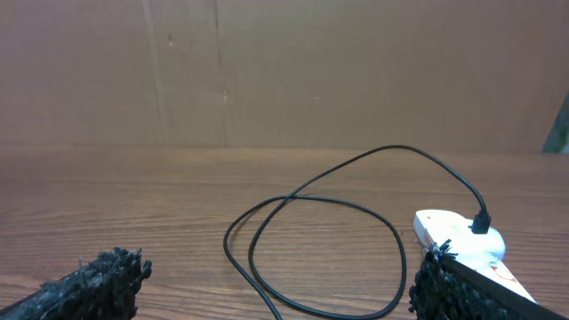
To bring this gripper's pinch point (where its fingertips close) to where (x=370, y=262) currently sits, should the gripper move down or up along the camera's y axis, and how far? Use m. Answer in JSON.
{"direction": "down", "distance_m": 0.087}

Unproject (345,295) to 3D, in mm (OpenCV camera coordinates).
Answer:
(66, 141, 296)

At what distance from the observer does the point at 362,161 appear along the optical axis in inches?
22.50

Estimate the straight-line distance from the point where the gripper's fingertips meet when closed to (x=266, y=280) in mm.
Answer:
242

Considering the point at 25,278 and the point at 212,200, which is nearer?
the point at 25,278

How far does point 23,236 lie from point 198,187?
0.788 ft

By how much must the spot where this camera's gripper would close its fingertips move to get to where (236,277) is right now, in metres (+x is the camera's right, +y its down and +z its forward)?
(-0.050, 0.098, 0.225)

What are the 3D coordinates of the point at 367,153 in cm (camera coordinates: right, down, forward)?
(17.9, -1.1, 60.1)

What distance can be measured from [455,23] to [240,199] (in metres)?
0.487

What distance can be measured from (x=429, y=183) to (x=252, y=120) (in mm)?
365

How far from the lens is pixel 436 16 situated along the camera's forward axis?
50.9 cm

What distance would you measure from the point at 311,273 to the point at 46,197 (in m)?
0.452

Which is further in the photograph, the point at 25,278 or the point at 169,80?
the point at 169,80

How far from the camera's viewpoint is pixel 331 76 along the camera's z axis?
0.570 metres

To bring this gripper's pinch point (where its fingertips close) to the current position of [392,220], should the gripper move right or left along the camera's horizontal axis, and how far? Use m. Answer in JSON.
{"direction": "right", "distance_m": 0.156}

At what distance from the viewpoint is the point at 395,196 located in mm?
459

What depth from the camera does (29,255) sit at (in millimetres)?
355

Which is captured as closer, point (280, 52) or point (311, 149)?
point (280, 52)

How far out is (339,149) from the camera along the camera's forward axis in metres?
0.622

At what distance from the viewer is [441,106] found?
573 millimetres

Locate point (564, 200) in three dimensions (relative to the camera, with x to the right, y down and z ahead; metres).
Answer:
(0.435, 0.064, 0.440)

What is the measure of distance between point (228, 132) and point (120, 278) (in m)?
0.569

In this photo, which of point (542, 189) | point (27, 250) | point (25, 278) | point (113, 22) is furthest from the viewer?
point (113, 22)

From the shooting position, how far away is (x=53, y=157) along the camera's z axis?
61.4cm

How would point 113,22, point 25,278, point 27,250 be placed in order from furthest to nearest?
point 113,22, point 27,250, point 25,278

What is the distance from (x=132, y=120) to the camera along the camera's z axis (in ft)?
2.113

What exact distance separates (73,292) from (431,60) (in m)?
0.616
